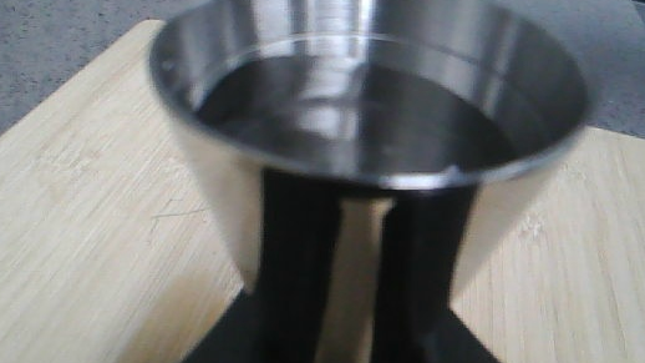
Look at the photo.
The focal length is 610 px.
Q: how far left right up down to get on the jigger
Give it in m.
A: Right by 0.005 m and up by 0.042 m
